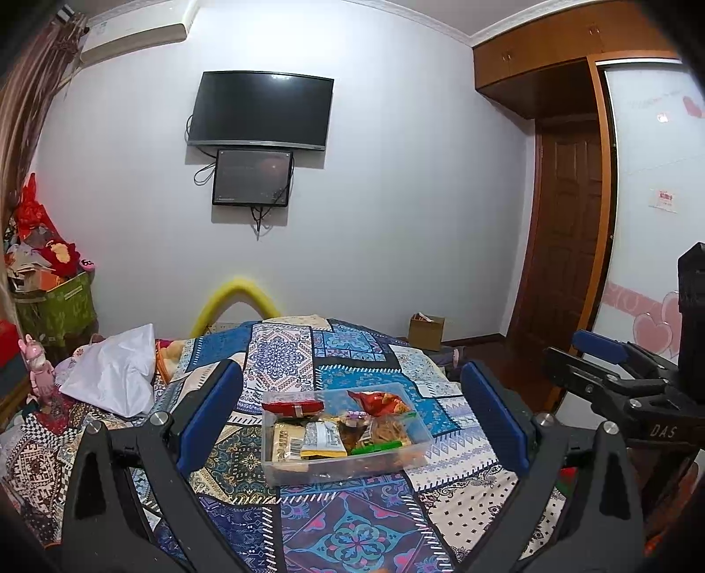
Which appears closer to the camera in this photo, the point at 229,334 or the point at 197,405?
the point at 197,405

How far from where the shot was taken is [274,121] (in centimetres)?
114.2

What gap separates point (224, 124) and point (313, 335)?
1.131 meters

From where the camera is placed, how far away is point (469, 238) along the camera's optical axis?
5.910ft

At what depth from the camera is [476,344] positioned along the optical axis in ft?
6.982

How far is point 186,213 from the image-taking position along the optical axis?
3.924 feet

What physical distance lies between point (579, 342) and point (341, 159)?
144.0 centimetres

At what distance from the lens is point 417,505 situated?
0.282 metres

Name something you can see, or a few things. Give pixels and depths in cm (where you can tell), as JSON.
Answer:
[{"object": "clear plastic box", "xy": [414, 455]}, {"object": "TV", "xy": [261, 109], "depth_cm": 110.1}, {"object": "red packet", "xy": [294, 407], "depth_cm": 36.1}, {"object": "white pillow", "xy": [115, 375]}, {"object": "patchwork bedspread", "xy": [352, 519]}]

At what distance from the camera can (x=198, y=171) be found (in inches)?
45.54

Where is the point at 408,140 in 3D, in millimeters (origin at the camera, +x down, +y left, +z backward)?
(-879, -334, -1459)

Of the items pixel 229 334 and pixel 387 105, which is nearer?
pixel 229 334

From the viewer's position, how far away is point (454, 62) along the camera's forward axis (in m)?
1.376

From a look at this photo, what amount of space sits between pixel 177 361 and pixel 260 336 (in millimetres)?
300

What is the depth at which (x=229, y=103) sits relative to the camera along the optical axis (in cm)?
103.5

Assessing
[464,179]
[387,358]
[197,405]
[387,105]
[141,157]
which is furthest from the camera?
[464,179]

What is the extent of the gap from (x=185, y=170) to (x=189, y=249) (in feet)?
1.394

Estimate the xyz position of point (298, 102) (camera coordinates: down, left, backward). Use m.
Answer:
(-0.938, 0.282, -1.149)
